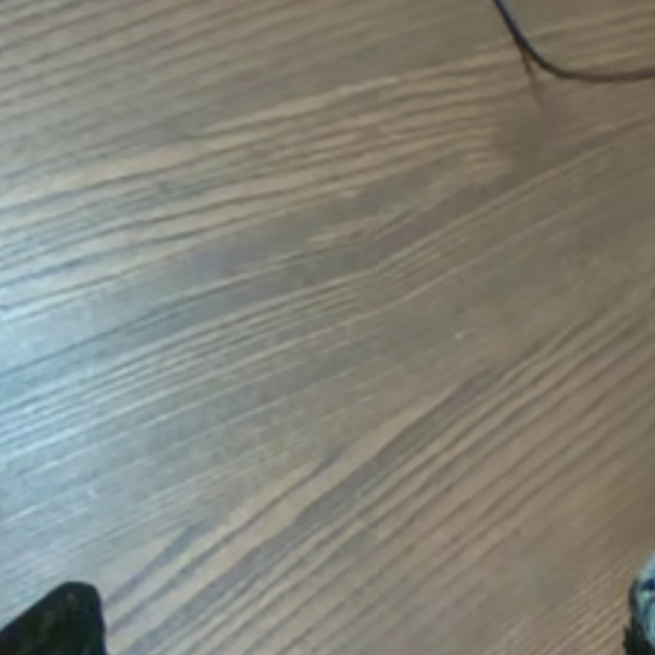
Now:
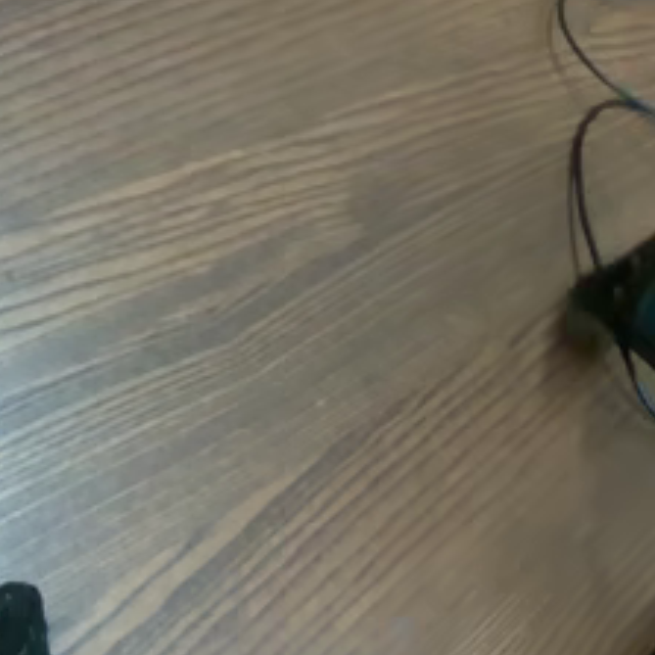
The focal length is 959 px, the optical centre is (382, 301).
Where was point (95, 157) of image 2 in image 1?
[251, 75]
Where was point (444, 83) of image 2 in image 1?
[602, 19]
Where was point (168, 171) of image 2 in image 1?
[321, 93]
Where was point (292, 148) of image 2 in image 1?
[444, 77]
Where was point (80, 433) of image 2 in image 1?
[225, 345]
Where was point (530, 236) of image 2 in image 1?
out of view
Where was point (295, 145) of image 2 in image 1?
[447, 74]
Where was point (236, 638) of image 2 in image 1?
[364, 559]
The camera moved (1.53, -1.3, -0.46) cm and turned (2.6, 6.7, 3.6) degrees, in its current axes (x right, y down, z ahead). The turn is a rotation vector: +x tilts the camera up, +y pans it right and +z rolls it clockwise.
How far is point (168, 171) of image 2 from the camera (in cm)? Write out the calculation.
Match in image 1: (321, 93)
Lens distortion: small
With the camera's turn undone = (321, 93) rotated by (-2.6, -6.7, -3.6) degrees = (196, 143)
Disparity in x = 196 − 168 = 28 px
Pixels from centre = 196 − 382 = -186 px
Depth = (focal length × move right − pixels from centre × move ahead) / disparity = (959 × 1.53 − (-186) × (-0.46)) / 28 = (1467.27 − 85.56) / 28 = 1381.71 / 28 = 49.3 cm
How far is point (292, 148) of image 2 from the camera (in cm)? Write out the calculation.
Match in image 1: (444, 77)
Lens distortion: small
With the camera's turn undone = (444, 77) rotated by (-2.6, -6.7, -3.6) degrees = (319, 123)
Disparity in x = 319 − 292 = 27 px
Pixels from centre = 319 − 382 = -63 px
Depth = (focal length × move right − pixels from centre × move ahead) / disparity = (959 × 1.53 − (-63) × (-0.46)) / 27 = (1467.27 − 28.98) / 27 = 1438.29 / 27 = 53.3 cm
